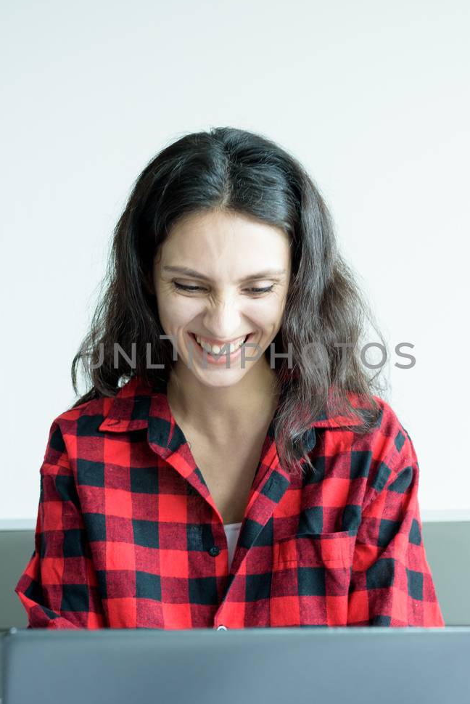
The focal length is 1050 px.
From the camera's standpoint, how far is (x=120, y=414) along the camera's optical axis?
5.36 ft

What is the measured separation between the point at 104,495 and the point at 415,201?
981 mm

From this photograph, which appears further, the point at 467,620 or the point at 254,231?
the point at 467,620

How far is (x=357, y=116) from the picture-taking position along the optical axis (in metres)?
2.21

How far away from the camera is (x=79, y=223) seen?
7.29ft

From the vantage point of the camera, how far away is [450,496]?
2134mm

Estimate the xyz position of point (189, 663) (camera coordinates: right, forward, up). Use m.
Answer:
(-0.03, 0.70, -0.21)

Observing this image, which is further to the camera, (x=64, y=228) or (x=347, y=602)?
(x=64, y=228)

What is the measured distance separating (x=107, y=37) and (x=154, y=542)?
1191mm

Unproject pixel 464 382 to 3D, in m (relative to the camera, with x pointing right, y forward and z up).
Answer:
(0.47, 2.14, -0.06)

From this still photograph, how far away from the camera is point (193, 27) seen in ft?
7.35

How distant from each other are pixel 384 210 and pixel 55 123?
2.36ft

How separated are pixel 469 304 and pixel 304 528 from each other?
83 centimetres

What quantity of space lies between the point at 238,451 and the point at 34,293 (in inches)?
30.4

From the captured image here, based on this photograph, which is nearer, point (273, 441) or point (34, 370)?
point (273, 441)

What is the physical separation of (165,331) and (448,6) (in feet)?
3.44

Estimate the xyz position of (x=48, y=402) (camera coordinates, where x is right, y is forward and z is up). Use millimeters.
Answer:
(-385, 2190, -104)

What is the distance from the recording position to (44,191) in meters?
2.23

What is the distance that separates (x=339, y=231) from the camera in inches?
85.5

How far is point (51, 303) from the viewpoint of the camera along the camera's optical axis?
2.21 m

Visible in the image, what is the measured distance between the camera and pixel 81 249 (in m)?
2.21
